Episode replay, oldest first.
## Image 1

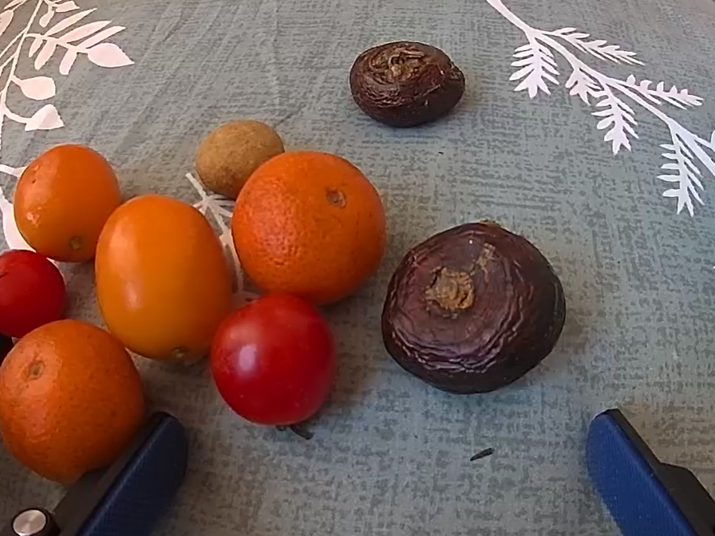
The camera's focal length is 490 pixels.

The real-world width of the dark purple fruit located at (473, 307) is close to 41 millimetres.
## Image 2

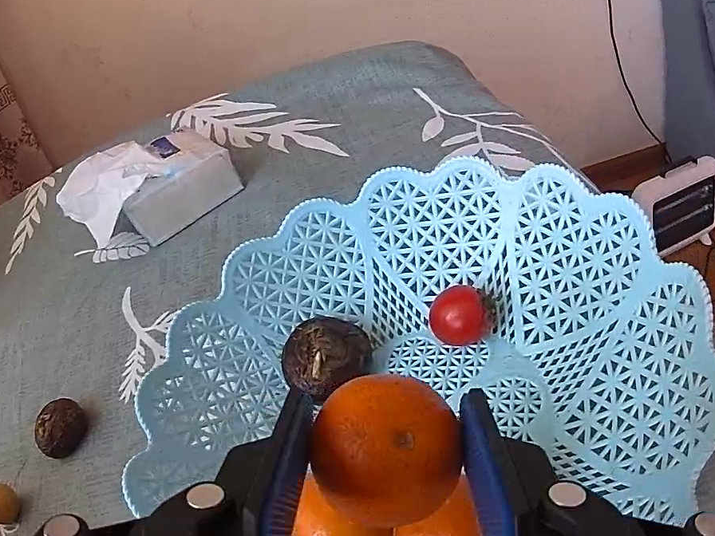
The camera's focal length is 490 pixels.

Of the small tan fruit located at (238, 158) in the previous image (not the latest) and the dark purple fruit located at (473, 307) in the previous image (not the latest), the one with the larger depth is the small tan fruit.
